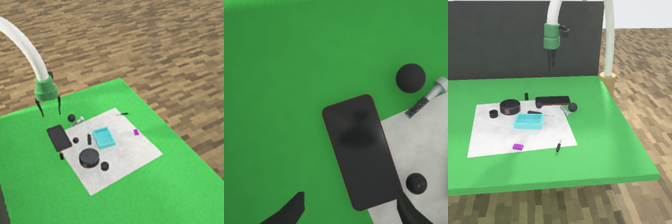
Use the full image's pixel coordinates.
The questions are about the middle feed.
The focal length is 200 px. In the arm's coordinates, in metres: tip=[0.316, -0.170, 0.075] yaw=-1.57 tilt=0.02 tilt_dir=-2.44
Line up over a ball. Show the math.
Ball: at (416, 183)
Where the gripper would land: (355, 157)
Error right in the picture ≈ 0.080 m
Error up in the picture ≈ -0.031 m
Picture right, in the arm's axes = (cos(yaw), sin(yaw)) = (cos(-1.57), sin(-1.57)) = (0.001, -1.000)
Picture up, in the arm's axes = (-sin(yaw), cos(yaw)) = (1.000, 0.001)
Move = error right × picture right + error up × picture up = 0.080 × (0.001, -1.000) + (-0.031) × (1.000, 0.001) = (-0.031, -0.080) m
New position = tip + move = (0.316, -0.170) + (-0.031, -0.080) = (0.285, -0.250) m
Length of the move = √((-0.031)² + (-0.080)²) = 0.086 m
Already lined up (within 0.02 m)? 0.086 ≥ 0.02, so no
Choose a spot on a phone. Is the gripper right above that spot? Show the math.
Phone: at (362, 152)
Where the gripper would land: (355, 157)
Error right in the picture ≈ 0.009 m
Error up in the picture ≈ 0.008 m
Picture right, in the arm's axes = (cos(yaw), sin(yaw)) = (cos(-1.57), sin(-1.57)) = (0.001, -1.000)
Picture up, in the arm's axes = (-sin(yaw), cos(yaw)) = (1.000, 0.001)
Move = error right × picture right + error up × picture up = 0.009 × (0.001, -1.000) + 0.008 × (1.000, 0.001) = (0.008, -0.009) m
New position = tip + move = (0.316, -0.170) + (0.008, -0.009) = (0.324, -0.179) m
Length of the move = √(0.008² + (-0.009)²) = 0.012 m
Lined up (within 0.02 m)? 0.012 < 0.02, so yes
